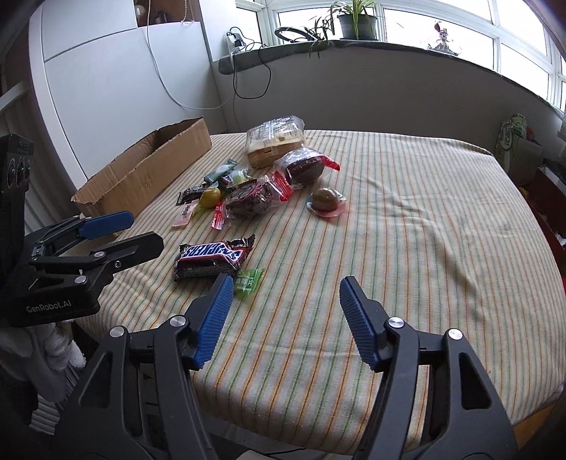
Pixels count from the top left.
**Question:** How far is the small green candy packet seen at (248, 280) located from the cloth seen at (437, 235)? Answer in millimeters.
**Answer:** around 171 mm

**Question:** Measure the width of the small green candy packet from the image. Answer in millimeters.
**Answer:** around 19 mm

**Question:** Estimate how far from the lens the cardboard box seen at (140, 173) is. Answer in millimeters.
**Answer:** around 248 mm

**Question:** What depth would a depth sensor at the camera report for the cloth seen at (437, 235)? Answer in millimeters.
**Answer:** around 164 mm

